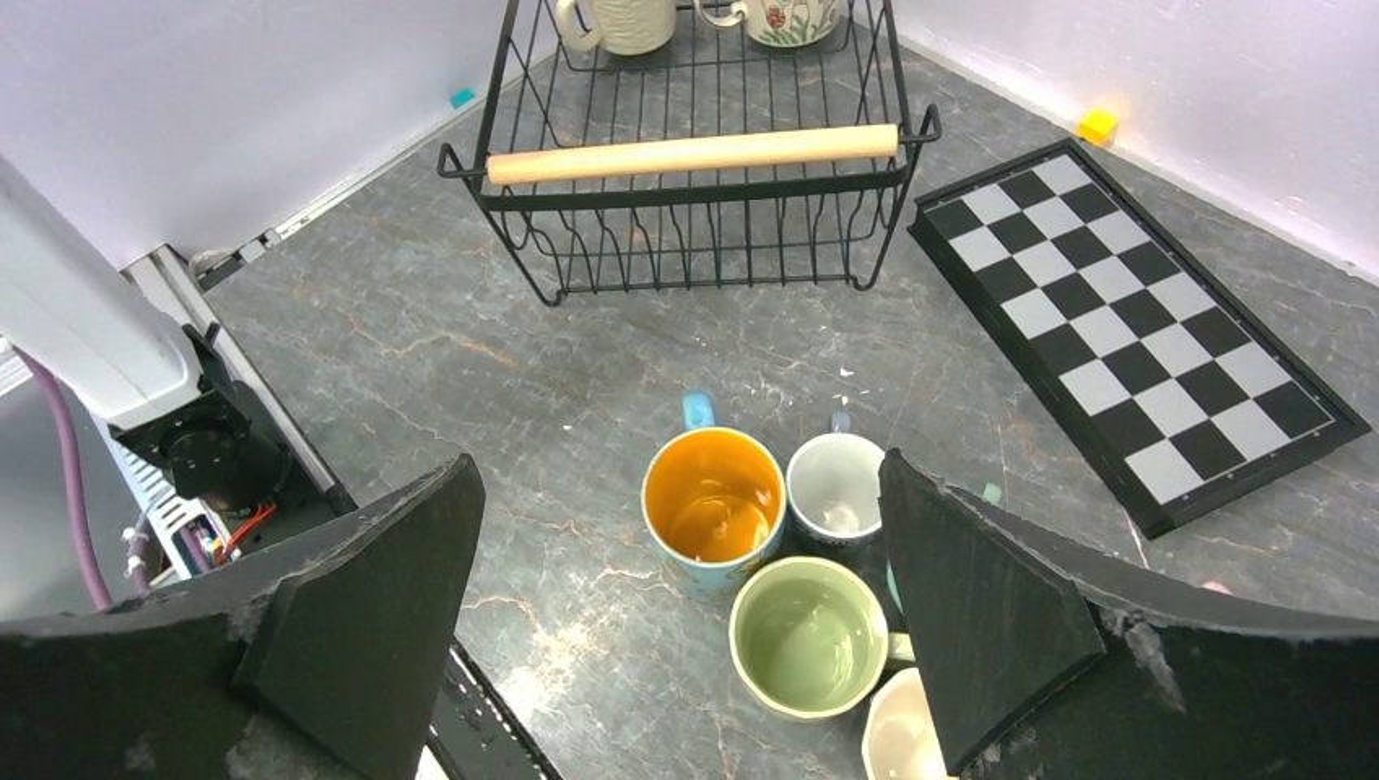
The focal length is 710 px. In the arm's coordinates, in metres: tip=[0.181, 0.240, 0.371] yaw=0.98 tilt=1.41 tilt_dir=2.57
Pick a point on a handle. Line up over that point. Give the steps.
Handle: pixel (830, 145)
Where the gripper would land: (736, 691)
Error right in the picture ≈ 0.070 m
Error up in the picture ≈ 0.272 m
Picture right, in the arm's axes = (cos(yaw), sin(yaw)) = (cos(0.98), sin(0.98)) = (0.557, 0.830)
Picture up, in the arm's axes = (-sin(yaw), cos(yaw)) = (-0.830, 0.557)
Move = error right × picture right + error up × picture up = 0.070 × (0.557, 0.830) + 0.272 × (-0.830, 0.557) = (-0.187, 0.210) m
Target = tip + move = (0.181, 0.240) + (-0.187, 0.210) = (-0.006, 0.450) m
Length of the move = √((-0.187)² + 0.210²) = 0.281 m
Lined up before the move (within 0.02 m)? 0.281 ≥ 0.02, so no
